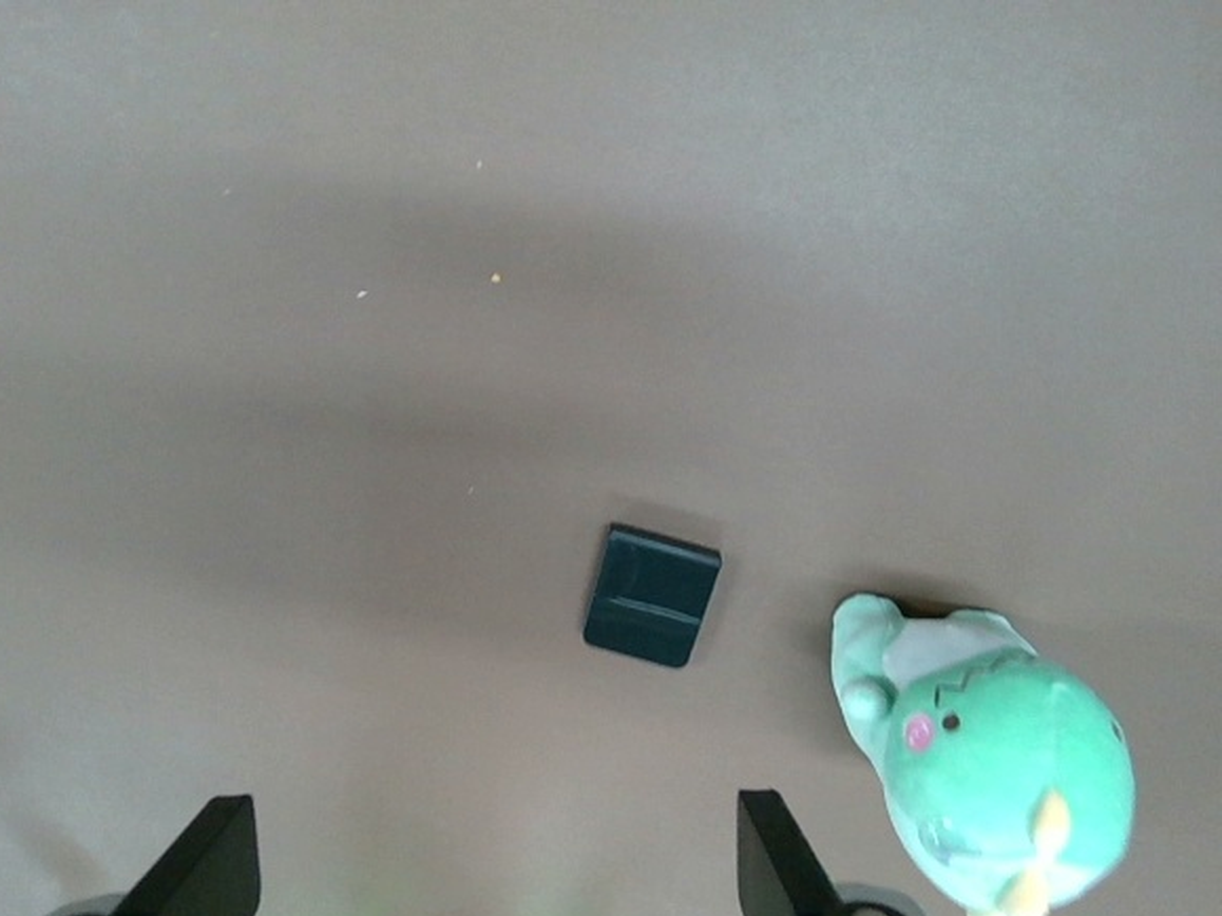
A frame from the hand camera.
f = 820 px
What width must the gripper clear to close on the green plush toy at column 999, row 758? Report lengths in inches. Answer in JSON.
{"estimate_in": 4.0}
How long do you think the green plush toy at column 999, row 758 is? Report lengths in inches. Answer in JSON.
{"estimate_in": 7.4}
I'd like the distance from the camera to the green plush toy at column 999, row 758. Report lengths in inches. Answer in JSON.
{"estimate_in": 13.7}
